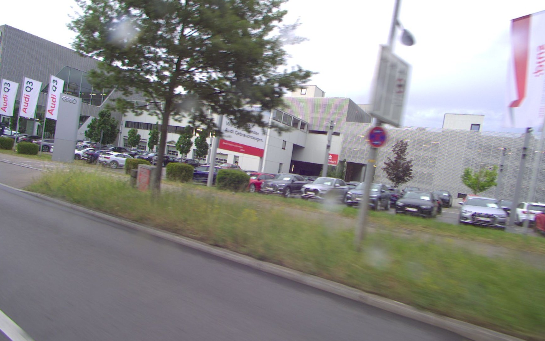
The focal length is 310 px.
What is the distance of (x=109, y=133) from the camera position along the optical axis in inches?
1370

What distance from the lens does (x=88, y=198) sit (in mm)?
9162

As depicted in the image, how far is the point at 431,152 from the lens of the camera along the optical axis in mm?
52898

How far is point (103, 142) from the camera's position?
3517 cm

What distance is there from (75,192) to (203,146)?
38434mm

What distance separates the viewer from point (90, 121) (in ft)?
235

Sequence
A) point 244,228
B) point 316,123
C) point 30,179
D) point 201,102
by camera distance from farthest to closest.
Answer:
point 316,123, point 30,179, point 201,102, point 244,228

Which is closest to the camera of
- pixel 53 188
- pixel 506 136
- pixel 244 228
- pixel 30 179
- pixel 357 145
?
pixel 244 228

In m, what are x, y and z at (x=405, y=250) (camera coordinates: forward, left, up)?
(6.04, -2.66, -1.54)

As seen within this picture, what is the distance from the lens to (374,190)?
18020mm

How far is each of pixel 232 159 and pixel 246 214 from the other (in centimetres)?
5214

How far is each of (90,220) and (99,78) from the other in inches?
182

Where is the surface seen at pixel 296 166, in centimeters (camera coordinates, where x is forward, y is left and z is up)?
(7936, -618, 87)

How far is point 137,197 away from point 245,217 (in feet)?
15.2

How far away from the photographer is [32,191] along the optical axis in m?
10.5

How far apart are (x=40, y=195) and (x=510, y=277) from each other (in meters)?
12.2

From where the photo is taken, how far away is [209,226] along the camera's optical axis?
6773 millimetres

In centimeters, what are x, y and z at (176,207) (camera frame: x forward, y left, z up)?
(763, 238, -89)

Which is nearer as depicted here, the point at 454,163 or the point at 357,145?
the point at 454,163

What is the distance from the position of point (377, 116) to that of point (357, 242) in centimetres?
241

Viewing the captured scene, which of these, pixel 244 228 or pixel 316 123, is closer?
pixel 244 228

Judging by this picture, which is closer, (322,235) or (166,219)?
(322,235)

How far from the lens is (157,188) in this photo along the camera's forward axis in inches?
367
